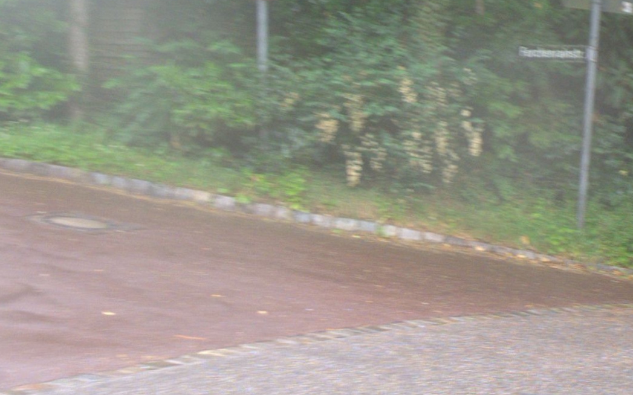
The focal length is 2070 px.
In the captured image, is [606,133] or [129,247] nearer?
[129,247]

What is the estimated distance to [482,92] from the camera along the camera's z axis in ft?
62.9

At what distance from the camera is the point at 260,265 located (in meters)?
15.3

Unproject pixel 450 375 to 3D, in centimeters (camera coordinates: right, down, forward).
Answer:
(75, 99, 1158)

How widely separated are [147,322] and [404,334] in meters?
1.91

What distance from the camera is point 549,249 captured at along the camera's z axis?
18.4 meters

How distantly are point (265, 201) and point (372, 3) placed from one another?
2.51 m

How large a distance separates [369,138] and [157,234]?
3.20m

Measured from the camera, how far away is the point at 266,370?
1132cm

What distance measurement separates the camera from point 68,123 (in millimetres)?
19141

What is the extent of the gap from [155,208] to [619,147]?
4.82m

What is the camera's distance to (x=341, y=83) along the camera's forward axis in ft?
59.5

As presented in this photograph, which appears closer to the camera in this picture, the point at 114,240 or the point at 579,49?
the point at 114,240

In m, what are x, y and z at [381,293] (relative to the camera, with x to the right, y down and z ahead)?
(0.46, 0.68, 14.84)

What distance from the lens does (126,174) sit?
17992 mm

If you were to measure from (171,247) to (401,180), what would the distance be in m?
3.57

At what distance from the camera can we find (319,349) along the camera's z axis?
40.1ft

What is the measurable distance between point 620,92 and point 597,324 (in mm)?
4960

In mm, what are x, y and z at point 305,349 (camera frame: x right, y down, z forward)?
(-67, 888, 12194)

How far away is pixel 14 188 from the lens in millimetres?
17132

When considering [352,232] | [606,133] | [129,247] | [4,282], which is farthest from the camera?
[606,133]

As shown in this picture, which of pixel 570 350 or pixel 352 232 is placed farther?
pixel 352 232

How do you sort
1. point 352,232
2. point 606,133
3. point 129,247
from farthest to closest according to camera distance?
point 606,133, point 352,232, point 129,247
